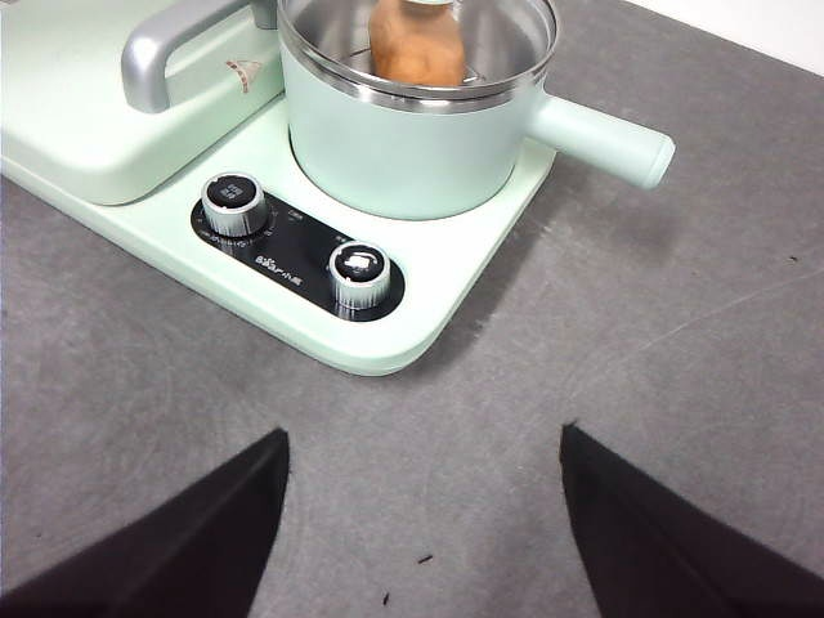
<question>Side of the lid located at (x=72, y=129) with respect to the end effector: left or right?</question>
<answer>Left</answer>
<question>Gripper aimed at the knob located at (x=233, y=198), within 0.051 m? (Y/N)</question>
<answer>N</answer>
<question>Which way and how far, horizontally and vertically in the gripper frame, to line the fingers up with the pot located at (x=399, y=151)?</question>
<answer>Left by 1.3 cm / up by 3.7 cm</answer>
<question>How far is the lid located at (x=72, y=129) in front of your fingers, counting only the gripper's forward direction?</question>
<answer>~23.3 cm</answer>
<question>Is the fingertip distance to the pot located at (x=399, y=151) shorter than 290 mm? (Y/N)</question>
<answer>Y</answer>
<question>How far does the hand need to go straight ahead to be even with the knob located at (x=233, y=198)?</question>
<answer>~22.1 cm</answer>
